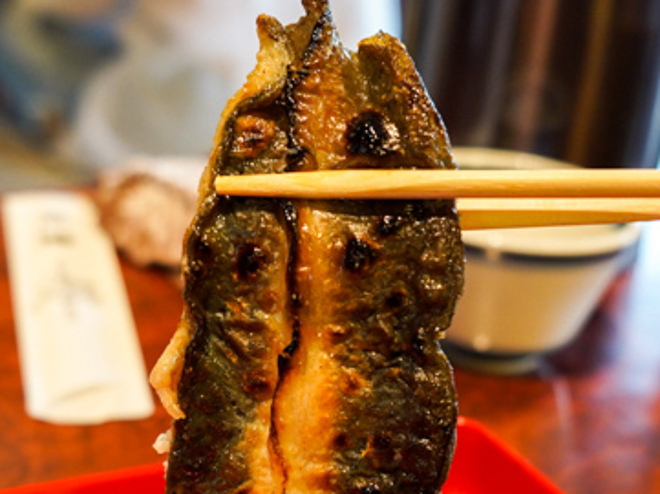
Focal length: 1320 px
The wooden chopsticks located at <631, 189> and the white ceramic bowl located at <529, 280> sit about 13.0 cm from each other.
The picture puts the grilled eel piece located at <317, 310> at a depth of 29.5 cm.
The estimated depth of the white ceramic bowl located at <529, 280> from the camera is 42.0 cm.
